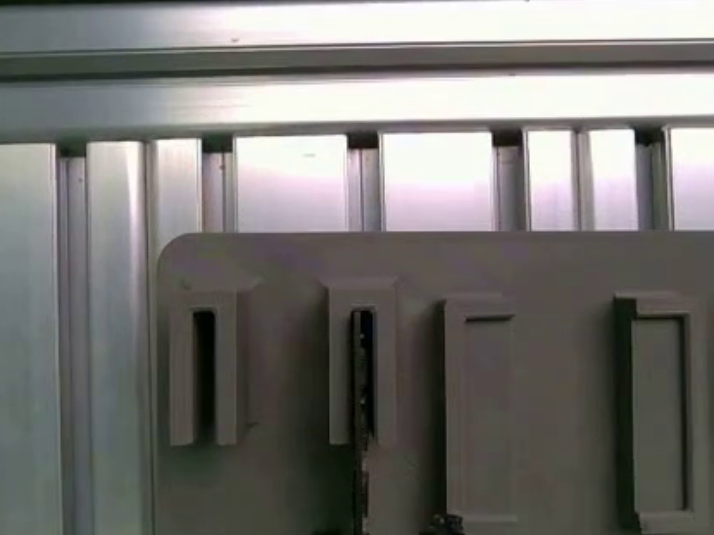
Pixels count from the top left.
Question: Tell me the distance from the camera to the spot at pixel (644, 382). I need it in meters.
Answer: Approx. 0.173 m.

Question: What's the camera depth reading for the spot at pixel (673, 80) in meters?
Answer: Approx. 0.192 m.

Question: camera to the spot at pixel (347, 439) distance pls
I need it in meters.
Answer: Approx. 0.155 m.

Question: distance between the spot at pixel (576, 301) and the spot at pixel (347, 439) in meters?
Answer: Approx. 0.072 m.

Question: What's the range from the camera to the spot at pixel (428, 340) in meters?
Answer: Approx. 0.179 m.

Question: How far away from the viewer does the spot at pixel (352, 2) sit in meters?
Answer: Approx. 0.186 m.

